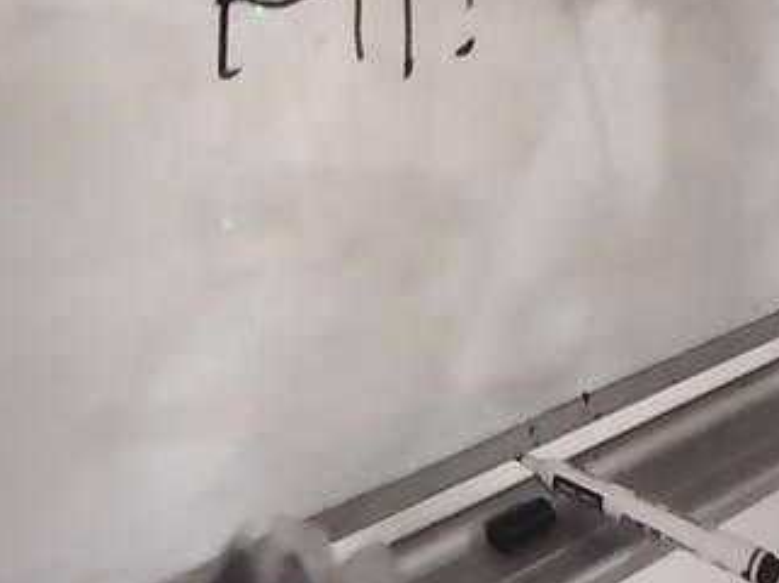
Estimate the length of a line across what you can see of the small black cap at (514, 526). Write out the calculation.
Actual size ≈ 3.6 cm
Endpoints: (488, 542), (551, 505)
Size in the image = sqrt((551 - 488)^2 + (542 - 505)^2) = 73 px
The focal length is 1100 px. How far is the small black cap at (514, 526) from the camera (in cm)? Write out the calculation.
Depth = focal length * actual size / size in the image = 1100 * 3.6 / 73 = 54.2 cm
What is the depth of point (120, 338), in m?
0.401
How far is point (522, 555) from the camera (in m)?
0.512
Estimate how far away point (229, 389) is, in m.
0.437
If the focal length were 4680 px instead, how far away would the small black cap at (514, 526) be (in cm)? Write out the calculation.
Depth = focal length * actual size / size in the image = 4680 * 3.6 / 73 = 230.8 cm
